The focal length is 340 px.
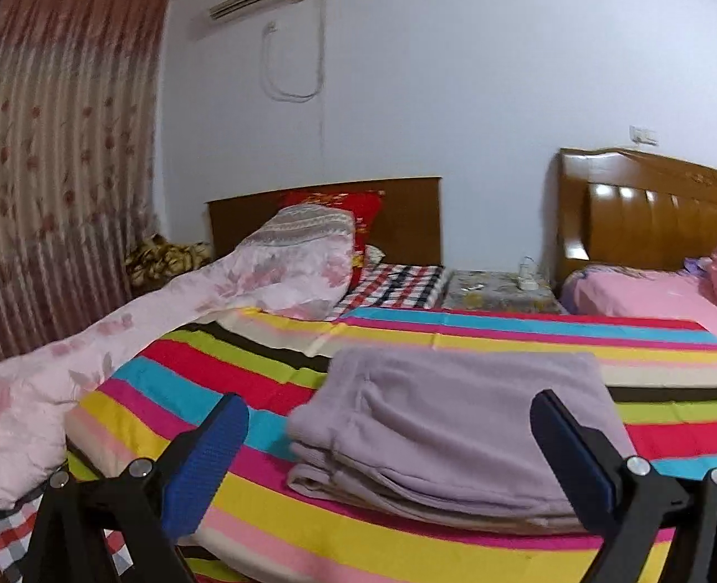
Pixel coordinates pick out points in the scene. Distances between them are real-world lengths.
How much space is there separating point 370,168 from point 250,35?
4.172 ft

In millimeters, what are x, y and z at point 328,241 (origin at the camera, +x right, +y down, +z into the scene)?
(-129, -211, 1435)

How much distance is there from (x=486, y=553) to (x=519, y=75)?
6.245 ft

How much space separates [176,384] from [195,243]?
6.698 ft

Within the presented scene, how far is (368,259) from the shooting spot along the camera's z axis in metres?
1.691

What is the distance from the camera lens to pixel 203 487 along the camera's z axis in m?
0.075

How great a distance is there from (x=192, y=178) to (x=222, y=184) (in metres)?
0.286

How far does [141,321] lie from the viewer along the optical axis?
3.469 ft

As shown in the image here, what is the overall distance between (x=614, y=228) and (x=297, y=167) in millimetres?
1713

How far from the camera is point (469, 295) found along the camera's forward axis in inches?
55.22

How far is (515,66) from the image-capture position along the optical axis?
135.7 centimetres

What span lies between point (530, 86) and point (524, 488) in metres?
1.832

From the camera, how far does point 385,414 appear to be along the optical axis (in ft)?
0.975

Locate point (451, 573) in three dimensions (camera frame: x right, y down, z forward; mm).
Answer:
(61, 202, 177)

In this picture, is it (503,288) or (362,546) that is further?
(503,288)

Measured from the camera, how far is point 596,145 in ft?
4.391

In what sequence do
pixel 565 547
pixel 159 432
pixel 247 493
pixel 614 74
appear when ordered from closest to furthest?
pixel 565 547 < pixel 247 493 < pixel 159 432 < pixel 614 74

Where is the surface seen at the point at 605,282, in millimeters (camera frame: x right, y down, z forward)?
(960, -43, 1096)

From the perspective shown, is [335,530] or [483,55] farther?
[483,55]

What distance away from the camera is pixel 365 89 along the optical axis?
5.348 feet

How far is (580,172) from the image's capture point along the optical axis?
1.330 meters

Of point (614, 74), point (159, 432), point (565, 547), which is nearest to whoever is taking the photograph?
point (565, 547)

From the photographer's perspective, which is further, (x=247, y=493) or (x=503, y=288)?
(x=503, y=288)
